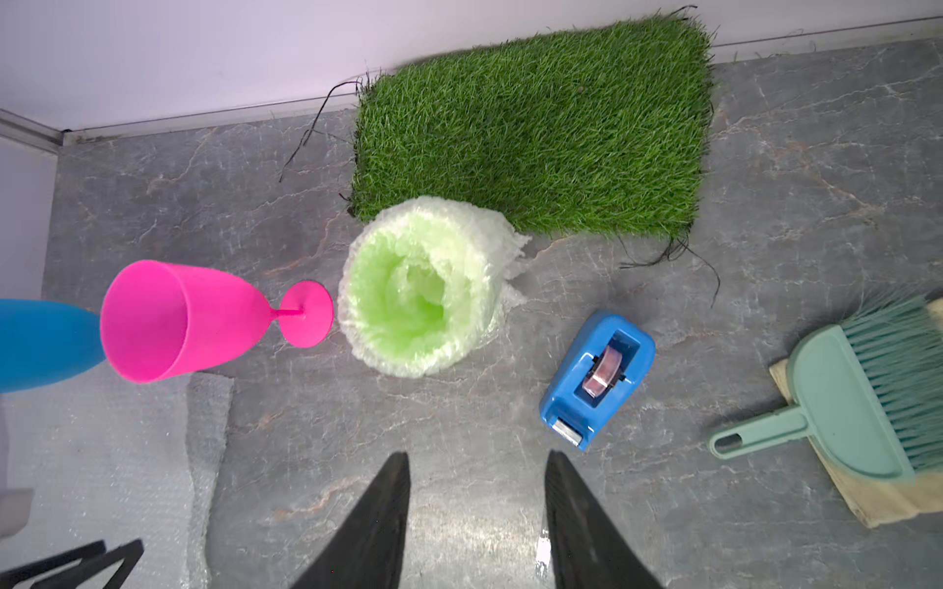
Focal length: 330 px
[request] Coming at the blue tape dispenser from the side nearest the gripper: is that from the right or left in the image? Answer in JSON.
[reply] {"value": "left"}
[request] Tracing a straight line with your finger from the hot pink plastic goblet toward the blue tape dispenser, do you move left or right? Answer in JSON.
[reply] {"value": "right"}
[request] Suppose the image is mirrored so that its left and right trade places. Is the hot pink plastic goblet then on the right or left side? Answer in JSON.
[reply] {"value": "right"}
